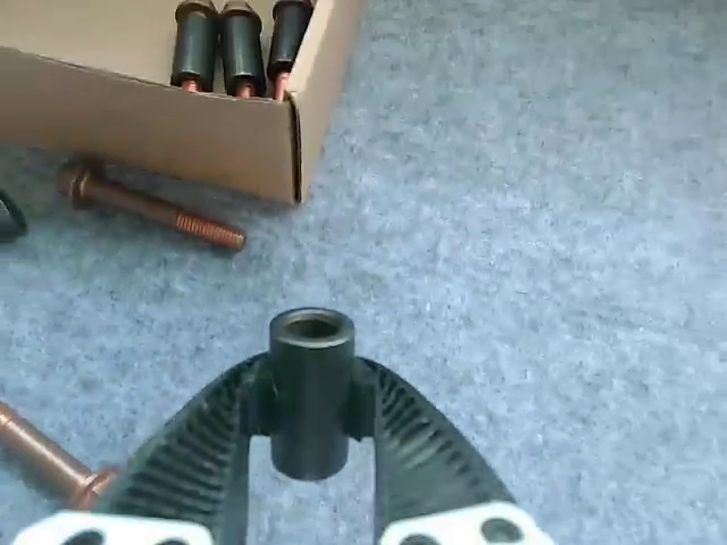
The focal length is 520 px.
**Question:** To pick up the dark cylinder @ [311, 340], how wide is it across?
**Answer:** 1.5 cm

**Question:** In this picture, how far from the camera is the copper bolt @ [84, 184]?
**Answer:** 20.4 cm

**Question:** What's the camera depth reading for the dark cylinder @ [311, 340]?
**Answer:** 10.7 cm

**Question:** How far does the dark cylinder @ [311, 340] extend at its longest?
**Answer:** 3.8 cm

